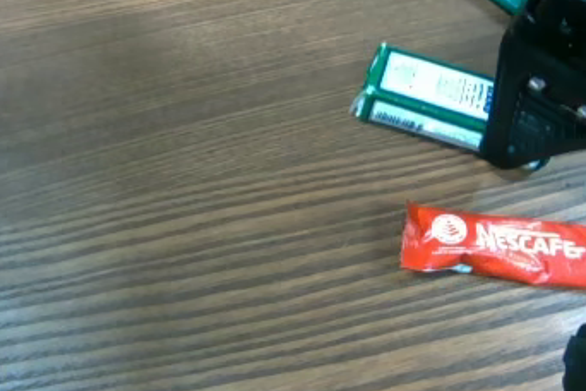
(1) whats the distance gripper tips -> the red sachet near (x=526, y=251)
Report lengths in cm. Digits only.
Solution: 18.6
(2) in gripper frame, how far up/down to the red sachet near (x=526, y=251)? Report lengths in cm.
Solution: down by 7.2
